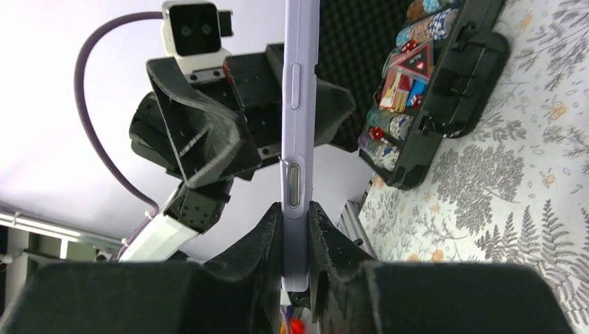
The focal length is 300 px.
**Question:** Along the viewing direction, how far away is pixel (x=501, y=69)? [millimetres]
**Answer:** 361 millimetres

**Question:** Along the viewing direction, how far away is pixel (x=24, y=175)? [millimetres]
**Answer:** 748 millimetres

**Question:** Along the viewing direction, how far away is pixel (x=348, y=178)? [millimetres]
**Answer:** 771 millimetres

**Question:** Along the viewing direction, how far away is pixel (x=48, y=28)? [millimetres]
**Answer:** 640 millimetres

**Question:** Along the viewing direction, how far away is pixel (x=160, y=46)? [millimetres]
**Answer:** 662 millimetres

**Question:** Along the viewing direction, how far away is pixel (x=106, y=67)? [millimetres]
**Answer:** 672 millimetres

